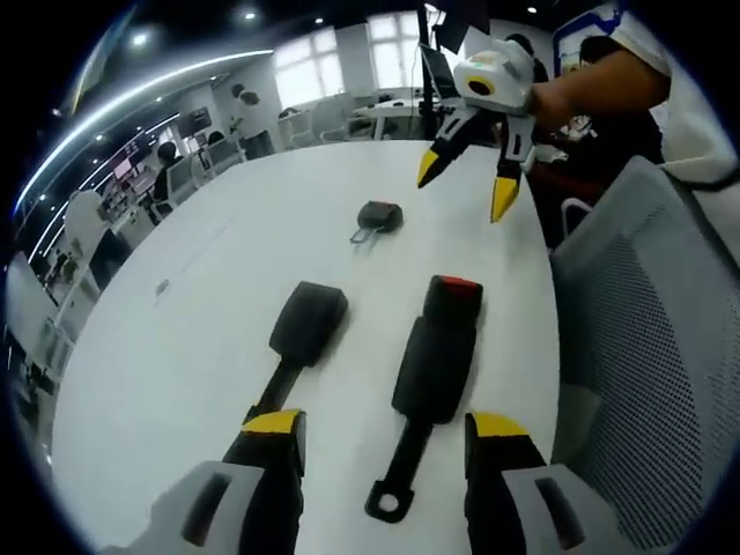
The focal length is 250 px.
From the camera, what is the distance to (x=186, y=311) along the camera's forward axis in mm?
248

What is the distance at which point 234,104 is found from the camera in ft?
6.925

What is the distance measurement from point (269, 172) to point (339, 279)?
518 mm

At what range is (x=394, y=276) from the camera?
25.6 centimetres

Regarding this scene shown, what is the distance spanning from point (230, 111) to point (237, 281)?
11.490ft

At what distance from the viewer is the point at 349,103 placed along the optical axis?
2363 millimetres

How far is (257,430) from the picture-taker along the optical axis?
0.077 meters

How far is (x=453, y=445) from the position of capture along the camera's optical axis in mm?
144

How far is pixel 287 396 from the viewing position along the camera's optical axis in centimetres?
17.9

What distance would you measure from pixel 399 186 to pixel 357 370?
325 mm

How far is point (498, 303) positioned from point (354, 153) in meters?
0.561

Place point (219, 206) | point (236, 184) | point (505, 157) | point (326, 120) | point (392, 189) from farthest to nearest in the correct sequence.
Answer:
point (326, 120) > point (236, 184) > point (219, 206) > point (392, 189) > point (505, 157)

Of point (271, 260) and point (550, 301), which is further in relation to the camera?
point (271, 260)

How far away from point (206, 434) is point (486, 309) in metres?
0.283

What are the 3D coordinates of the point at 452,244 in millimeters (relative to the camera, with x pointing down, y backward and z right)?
(-58, -282, 88)

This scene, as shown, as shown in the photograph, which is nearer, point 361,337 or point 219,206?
point 361,337

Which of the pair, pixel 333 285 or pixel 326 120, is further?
pixel 326 120

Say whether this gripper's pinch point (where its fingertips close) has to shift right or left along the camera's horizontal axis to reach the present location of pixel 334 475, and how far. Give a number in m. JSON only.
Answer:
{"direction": "left", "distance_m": 0.034}

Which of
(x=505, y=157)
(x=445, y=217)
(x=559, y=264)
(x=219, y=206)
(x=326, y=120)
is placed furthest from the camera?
(x=326, y=120)

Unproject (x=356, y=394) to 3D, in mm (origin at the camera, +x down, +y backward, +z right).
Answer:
(78, -177, -17)

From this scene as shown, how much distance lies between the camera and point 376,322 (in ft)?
0.723

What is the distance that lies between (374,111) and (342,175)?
1952 millimetres

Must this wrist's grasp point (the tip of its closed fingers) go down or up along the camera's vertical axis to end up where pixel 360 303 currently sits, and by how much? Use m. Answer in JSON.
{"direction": "up", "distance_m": 0.048}

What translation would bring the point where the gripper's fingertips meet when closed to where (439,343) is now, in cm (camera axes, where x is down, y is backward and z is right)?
(-2.2, -5.3, 3.9)

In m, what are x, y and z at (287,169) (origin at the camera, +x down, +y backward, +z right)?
(-0.329, -0.566, -0.246)

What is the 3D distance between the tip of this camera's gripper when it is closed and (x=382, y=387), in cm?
6.6

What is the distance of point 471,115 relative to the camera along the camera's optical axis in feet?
0.701
